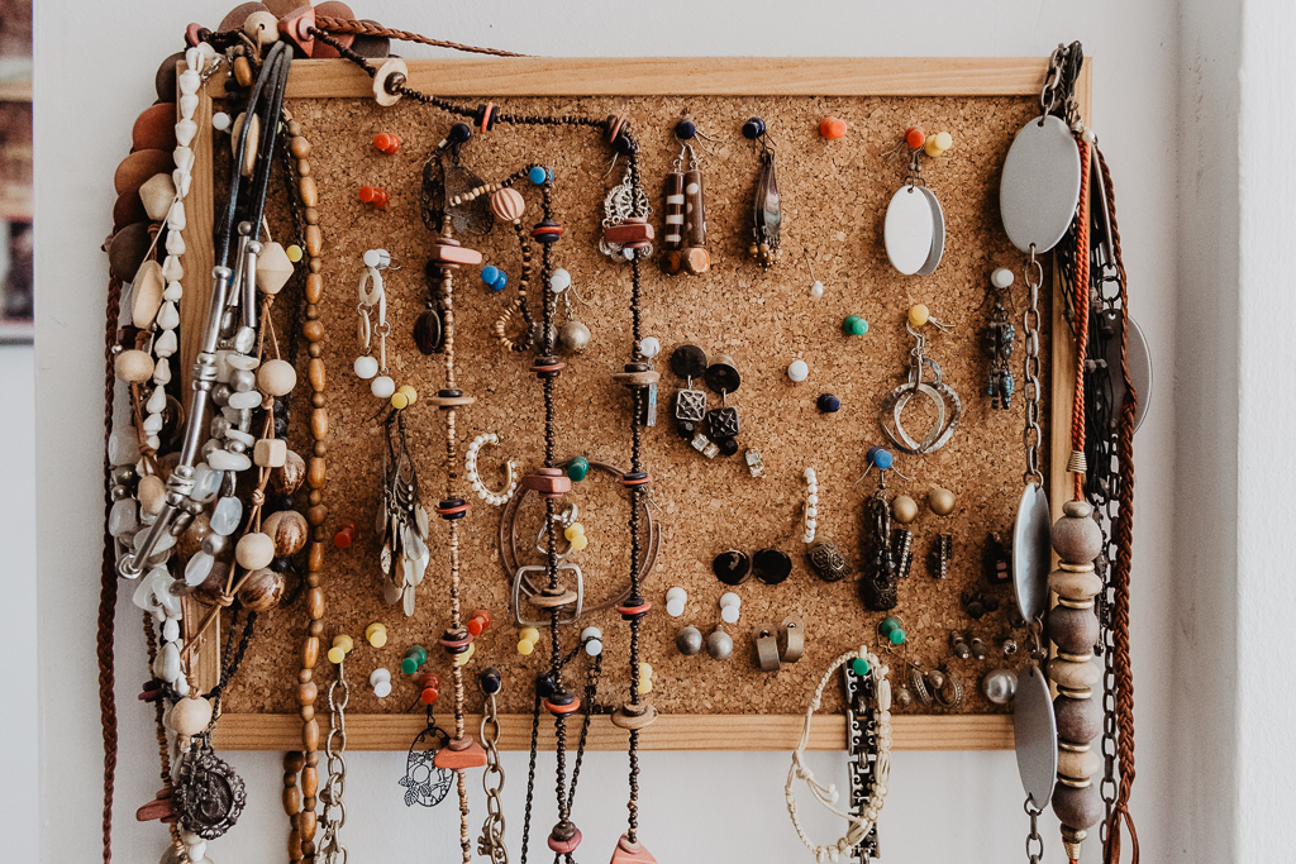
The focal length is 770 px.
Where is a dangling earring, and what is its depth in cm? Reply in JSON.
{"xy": [400, 519], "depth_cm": 34.1}
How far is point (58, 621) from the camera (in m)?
0.37
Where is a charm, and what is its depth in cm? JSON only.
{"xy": [765, 200], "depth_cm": 33.7}
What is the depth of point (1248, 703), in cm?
33.2
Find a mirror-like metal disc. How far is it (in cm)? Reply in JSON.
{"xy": [1032, 552], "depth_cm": 34.1}
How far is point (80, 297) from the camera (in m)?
0.36
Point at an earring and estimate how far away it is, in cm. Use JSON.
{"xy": [878, 540], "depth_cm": 34.9}
